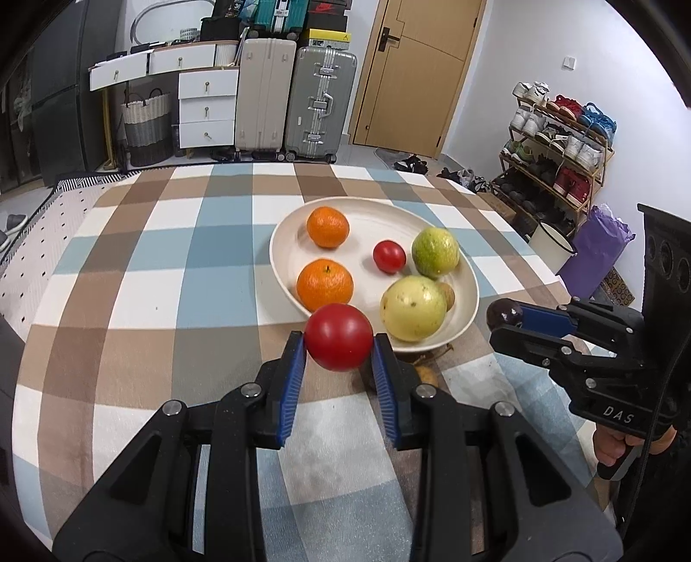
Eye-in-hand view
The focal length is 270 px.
distance from pixel 334,318 to pixel 296,443 (m): 0.12
closer to viewer pixel 296,104 vs pixel 260,159: pixel 296,104
pixel 334,125 or pixel 443,75 in front: pixel 334,125
depth reading for pixel 464,156 (m): 2.35
more distant: pixel 334,318 or pixel 296,443: pixel 296,443
point-to-point distance pixel 464,156–pixel 334,125 (m): 1.54
pixel 443,75 to pixel 260,159 straight line (m): 1.95
